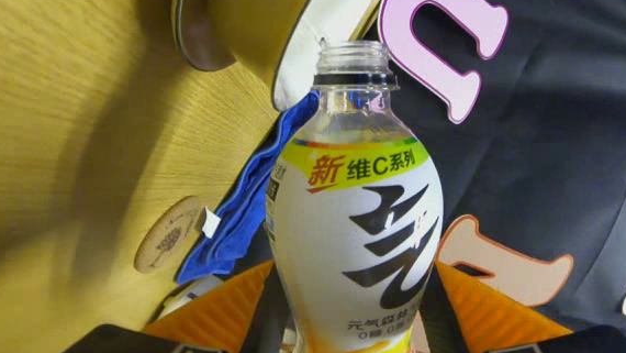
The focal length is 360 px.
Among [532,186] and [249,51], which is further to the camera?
[532,186]

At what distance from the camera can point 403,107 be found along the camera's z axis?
689 millimetres

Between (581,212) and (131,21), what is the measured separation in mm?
850

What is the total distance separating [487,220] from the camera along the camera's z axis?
648mm

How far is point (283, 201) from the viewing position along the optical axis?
0.340ft

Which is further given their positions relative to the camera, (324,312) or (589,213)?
(589,213)

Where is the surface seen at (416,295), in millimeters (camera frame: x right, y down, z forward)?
(35, 49, 115)

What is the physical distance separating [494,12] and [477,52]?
116 mm

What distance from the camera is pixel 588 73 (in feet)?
2.04

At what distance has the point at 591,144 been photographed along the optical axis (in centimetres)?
61.7

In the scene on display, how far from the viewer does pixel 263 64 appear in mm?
86

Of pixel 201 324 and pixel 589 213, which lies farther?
pixel 589 213

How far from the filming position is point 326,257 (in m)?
0.10

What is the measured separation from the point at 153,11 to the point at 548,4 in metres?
0.86

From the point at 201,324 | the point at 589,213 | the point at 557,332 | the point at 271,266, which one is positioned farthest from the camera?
the point at 589,213

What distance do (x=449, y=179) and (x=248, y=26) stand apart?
2.154ft

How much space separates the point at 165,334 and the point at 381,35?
625mm

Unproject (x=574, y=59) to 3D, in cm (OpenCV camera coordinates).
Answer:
(63.2, -28.9, 62.3)

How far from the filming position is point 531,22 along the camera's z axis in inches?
24.39

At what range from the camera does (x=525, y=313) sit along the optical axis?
0.09m

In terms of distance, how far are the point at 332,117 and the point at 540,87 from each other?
76.4 cm

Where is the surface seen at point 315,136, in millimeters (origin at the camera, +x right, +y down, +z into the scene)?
(1, -13, 103)

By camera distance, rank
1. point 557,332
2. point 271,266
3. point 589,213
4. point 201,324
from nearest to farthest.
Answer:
point 557,332
point 201,324
point 271,266
point 589,213
